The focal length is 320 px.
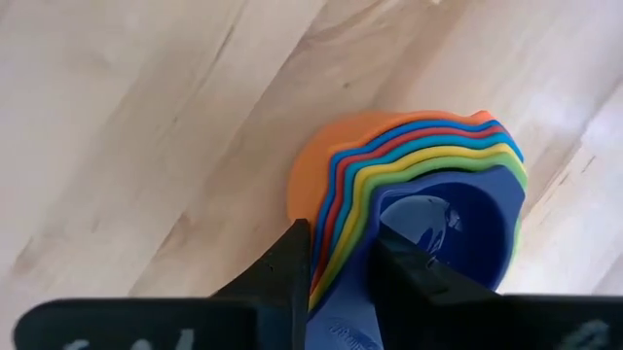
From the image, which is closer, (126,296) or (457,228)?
(457,228)

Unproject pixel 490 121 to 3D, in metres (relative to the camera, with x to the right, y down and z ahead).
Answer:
(0.059, -0.018, 0.103)

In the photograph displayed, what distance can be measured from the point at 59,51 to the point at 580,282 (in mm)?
355

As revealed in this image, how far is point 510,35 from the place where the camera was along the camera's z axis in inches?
6.92

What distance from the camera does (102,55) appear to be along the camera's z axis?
0.412 feet

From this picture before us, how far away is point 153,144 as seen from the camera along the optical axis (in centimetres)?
13.8

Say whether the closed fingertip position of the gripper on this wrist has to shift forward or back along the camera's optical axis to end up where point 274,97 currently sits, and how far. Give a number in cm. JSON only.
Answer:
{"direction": "forward", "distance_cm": 3.9}

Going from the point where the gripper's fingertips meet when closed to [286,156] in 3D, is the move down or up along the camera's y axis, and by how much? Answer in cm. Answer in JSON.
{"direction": "up", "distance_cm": 2.9}

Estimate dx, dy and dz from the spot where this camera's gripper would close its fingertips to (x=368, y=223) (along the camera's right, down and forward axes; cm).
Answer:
(0.6, -0.6, -2.2)

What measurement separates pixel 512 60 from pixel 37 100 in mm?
233

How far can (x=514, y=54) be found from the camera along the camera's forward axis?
17.9 centimetres

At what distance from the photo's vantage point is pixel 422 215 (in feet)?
0.357

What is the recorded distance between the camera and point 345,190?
93 millimetres

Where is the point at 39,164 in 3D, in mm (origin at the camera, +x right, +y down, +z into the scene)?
(-110, -5, 128)

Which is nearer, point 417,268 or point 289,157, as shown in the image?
point 417,268

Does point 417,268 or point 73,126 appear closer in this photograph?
point 417,268

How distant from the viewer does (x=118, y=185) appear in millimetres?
138

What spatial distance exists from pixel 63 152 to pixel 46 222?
31mm

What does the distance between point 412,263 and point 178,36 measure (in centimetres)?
12.5

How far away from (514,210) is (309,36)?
110 millimetres

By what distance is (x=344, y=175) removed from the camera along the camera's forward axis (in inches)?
3.73

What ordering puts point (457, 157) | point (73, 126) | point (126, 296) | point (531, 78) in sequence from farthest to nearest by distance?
point (531, 78), point (126, 296), point (73, 126), point (457, 157)

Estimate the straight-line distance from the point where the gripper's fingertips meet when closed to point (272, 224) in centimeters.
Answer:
6.0

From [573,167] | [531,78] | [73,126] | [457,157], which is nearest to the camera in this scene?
[457,157]

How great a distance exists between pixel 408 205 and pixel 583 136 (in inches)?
7.28

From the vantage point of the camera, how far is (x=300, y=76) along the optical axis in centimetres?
14.9

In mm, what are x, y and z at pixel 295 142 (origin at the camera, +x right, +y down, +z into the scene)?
(-7, -17, 156)
